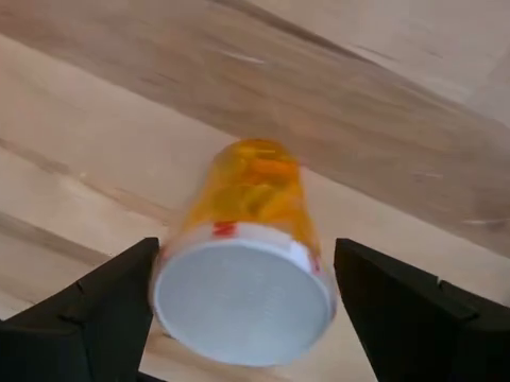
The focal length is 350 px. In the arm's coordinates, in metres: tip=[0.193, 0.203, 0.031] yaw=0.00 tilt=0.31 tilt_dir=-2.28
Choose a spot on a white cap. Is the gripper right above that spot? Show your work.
White cap: pixel (242, 291)
Where the gripper would land: (252, 250)
Error right in the picture ≈ 0.001 m
Error up in the picture ≈ 0.015 m (as if seen from straight overhead; perspective puts the point's pixel below the landing spot)
Picture right, in the arm's axes = (cos(yaw), sin(yaw)) = (cos(0.00), sin(0.00)) = (1.000, 0.000)
Picture up, in the arm's axes = (-sin(yaw), cos(yaw)) = (0.000, 1.000)
Move = error right × picture right + error up × picture up = 0.001 × (1.000, 0.000) + 0.015 × (0.000, 1.000) = (0.001, 0.015) m
Target = tip + move = (0.193, 0.203) + (0.001, 0.015) = (0.194, 0.218) m
Length of the move = √(0.001² + 0.015²) = 0.015 m
Lined up (within 0.02 m)? 0.015 < 0.02, so yes
